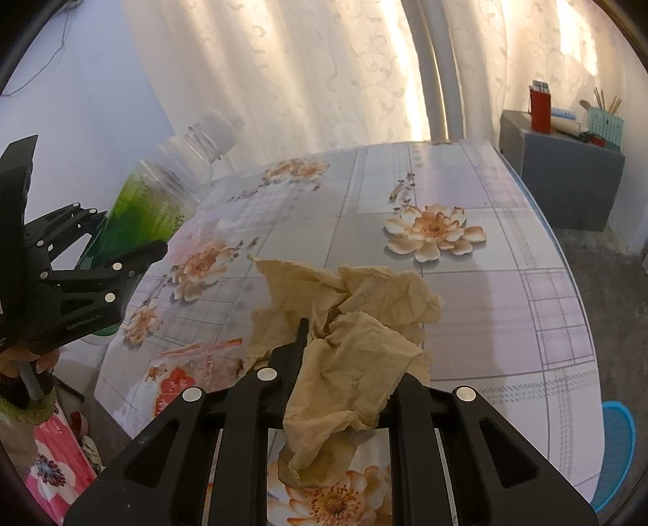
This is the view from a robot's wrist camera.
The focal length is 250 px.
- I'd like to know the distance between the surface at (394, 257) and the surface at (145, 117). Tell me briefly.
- The distance from the surface at (394, 257) to the surface at (145, 117) is 1.293 m.
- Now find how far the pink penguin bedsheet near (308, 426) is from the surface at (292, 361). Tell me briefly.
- I can't find the pink penguin bedsheet in this picture.
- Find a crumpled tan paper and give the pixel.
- (348, 324)
